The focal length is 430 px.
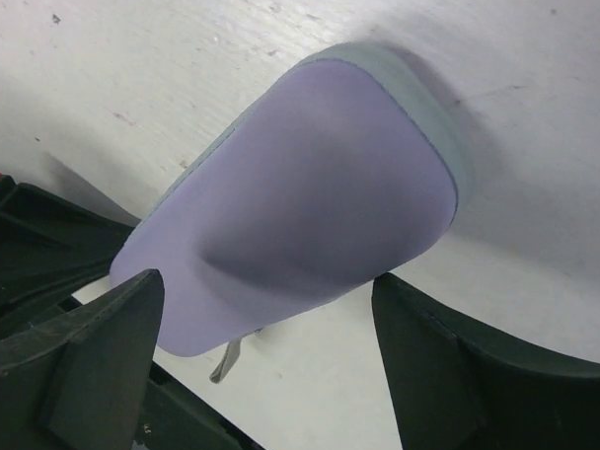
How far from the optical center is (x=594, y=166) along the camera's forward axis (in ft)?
0.460

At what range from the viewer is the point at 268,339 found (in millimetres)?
259

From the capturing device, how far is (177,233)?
6.44 inches

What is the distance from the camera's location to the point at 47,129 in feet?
0.816

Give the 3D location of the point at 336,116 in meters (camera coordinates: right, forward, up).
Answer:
(0.010, 0.123, 0.031)

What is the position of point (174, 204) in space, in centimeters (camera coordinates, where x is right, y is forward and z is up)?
(-4.8, 16.2, 0.8)

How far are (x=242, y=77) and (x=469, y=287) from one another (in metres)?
0.129

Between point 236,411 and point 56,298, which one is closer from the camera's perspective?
point 56,298

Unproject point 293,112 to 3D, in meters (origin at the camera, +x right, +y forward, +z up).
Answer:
(-0.002, 0.126, 0.033)

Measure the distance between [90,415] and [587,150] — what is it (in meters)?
0.158

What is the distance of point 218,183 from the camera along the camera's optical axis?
145 millimetres

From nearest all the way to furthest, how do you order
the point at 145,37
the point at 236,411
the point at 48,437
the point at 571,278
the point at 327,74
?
the point at 48,437 → the point at 327,74 → the point at 571,278 → the point at 145,37 → the point at 236,411

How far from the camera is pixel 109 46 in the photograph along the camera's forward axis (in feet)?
0.647

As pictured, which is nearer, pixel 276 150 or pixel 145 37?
pixel 276 150

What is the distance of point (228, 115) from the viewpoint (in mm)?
189

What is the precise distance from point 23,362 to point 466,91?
0.470 ft

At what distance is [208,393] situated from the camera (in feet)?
1.064

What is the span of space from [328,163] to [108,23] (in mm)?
137

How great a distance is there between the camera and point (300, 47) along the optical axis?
160mm

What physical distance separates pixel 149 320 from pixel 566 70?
5.77 inches

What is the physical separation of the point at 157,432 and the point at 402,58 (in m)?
0.403

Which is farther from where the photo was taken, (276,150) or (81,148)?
(81,148)

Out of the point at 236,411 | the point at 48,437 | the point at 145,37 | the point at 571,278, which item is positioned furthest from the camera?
the point at 236,411
